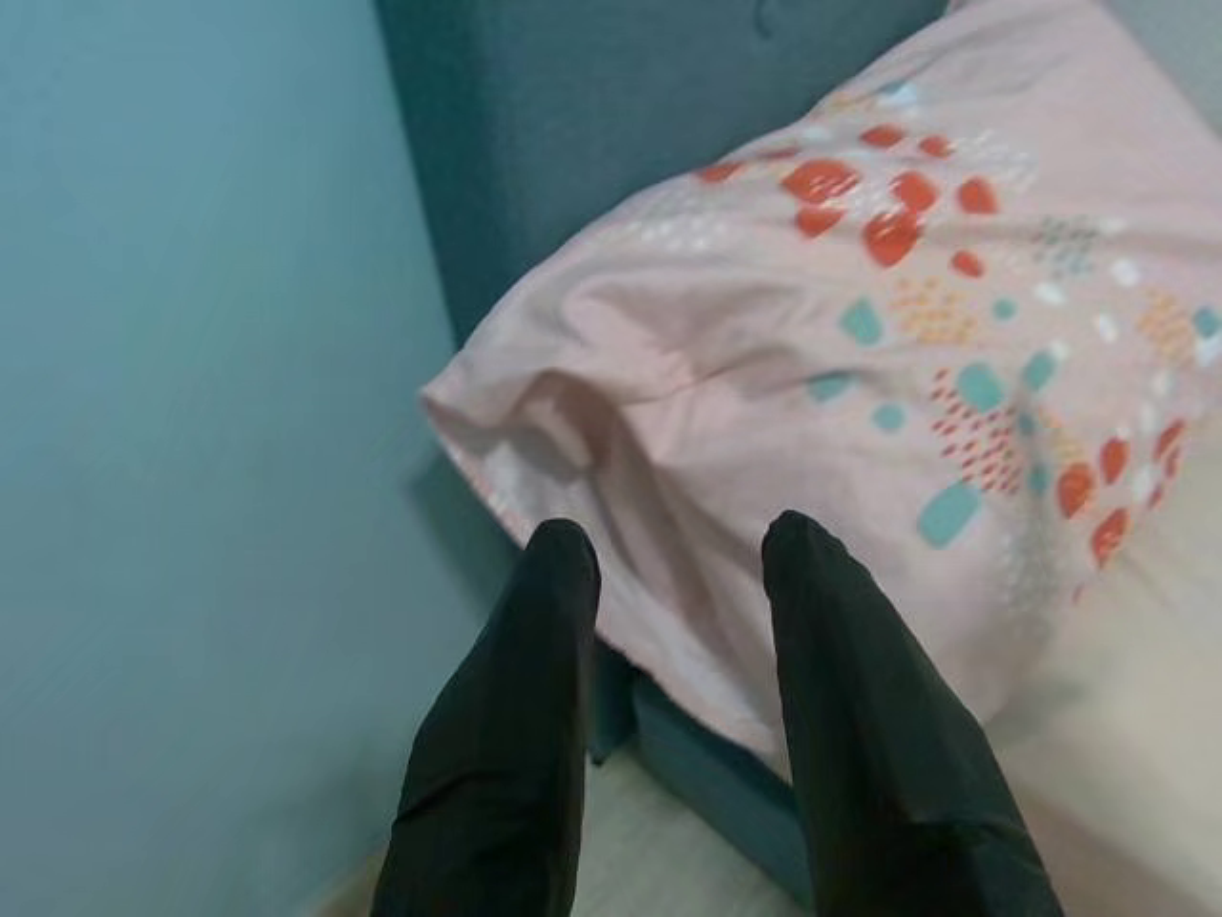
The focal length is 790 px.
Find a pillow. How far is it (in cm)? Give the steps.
Position in the image: (923, 323)
Opposite edges: (722, 162), (1076, 596)
Size in pixels = sqrt((1076 - 722)^2 + (596 - 162)^2) = 560 px
Real size: about 31.1 cm
Distance = focal length * real size / size in pixels = 790 * 31.1 / 560 = 43.9 cm
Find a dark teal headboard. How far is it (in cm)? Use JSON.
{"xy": [545, 106], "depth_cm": 38.6}
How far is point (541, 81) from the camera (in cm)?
37.8
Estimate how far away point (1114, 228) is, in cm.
48.2
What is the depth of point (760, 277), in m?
0.391
